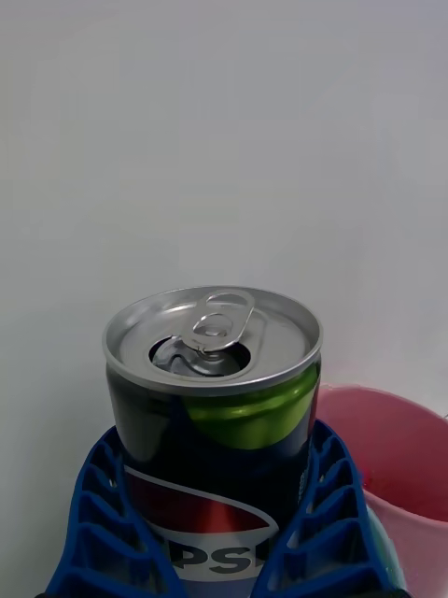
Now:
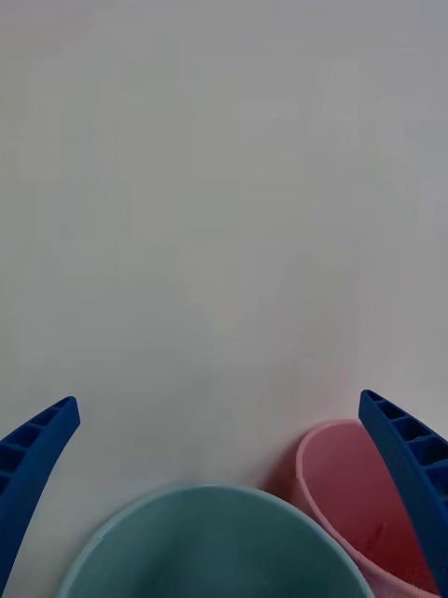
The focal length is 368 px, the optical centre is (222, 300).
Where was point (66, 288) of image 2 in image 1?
[120, 270]
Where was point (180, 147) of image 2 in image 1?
[220, 140]
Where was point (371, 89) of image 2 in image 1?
[382, 84]
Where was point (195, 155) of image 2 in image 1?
[232, 148]
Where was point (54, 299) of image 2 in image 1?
[110, 280]
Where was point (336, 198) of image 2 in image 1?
[348, 186]
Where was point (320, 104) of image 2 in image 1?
[338, 99]
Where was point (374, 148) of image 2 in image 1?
[382, 139]
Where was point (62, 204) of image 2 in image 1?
[120, 193]
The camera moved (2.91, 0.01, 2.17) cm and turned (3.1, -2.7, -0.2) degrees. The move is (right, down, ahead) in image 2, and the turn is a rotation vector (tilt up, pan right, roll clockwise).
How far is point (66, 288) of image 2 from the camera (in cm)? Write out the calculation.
Match in image 1: (120, 270)
Lens distortion: small
Corrected for the turn = (120, 270) rotated by (-3.1, 2.7, 0.2) degrees = (139, 290)
Disparity in x = 139 - 66 = 73 px
Pixels from centre = 139 - 222 = -83 px
Depth = (focal length * move right - pixels from centre * move ahead) / disparity = (368 * 2.91 - (-83) * 2.17) / 73 = (1070.88 - (-180.11)) / 73 = 1250.99 / 73 = 17.1 cm
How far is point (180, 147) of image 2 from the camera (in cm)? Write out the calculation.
Match in image 1: (220, 140)
Lens distortion: small
Corrected for the turn = (220, 140) rotated by (-3.1, 2.7, 0.2) degrees = (238, 163)
Disparity in x = 238 - 180 = 58 px
Pixels from centre = 238 - 222 = 16 px
Depth = (focal length * move right - pixels from centre * move ahead) / disparity = (368 * 2.91 - 16 * 2.17) / 58 = (1070.88 - 34.72) / 58 = 1036.16 / 58 = 17.9 cm
